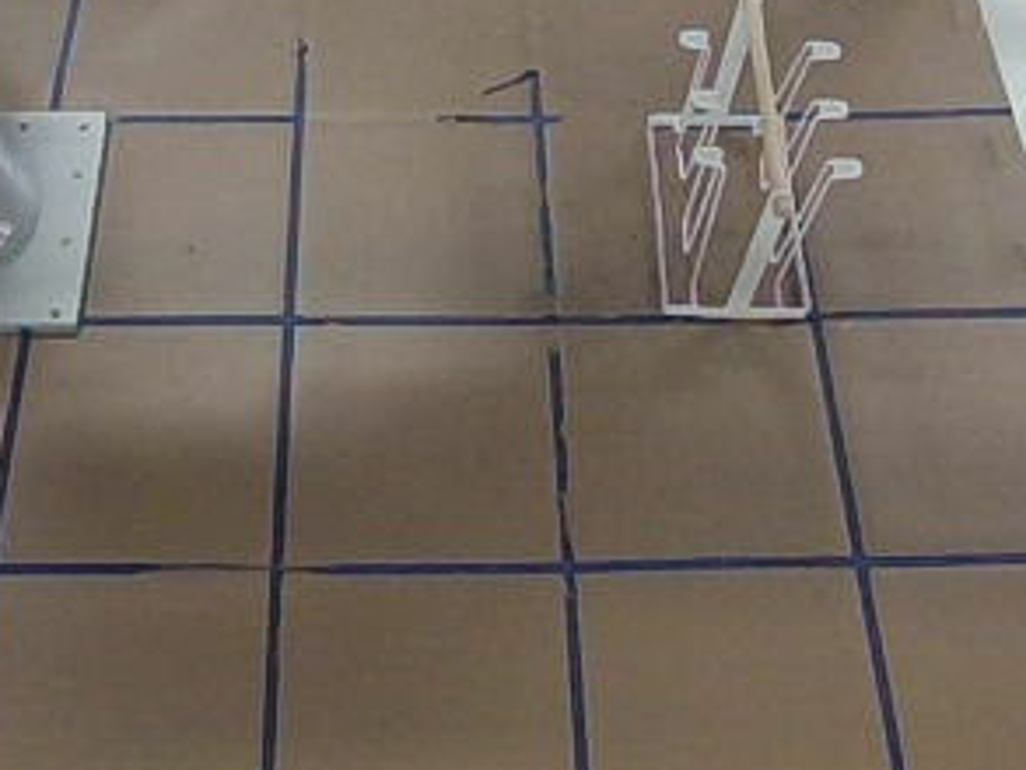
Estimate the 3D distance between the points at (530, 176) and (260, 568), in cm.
47.3
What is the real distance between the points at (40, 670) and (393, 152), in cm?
59.2
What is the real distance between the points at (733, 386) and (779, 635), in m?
0.231
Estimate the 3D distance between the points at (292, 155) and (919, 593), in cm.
70.2
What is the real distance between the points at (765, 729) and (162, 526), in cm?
51.3
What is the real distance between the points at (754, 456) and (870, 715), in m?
0.233
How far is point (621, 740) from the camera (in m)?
0.993
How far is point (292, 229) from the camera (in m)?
1.232
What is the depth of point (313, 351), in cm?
116.6
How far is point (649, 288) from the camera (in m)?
1.193
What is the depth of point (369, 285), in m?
1.200
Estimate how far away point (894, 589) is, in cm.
104.8
